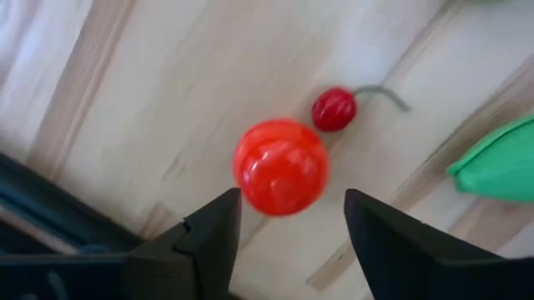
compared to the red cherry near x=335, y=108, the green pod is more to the right in this shot.
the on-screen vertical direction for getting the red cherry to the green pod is down
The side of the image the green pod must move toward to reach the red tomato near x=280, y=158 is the left.
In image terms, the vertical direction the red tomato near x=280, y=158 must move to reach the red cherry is up.
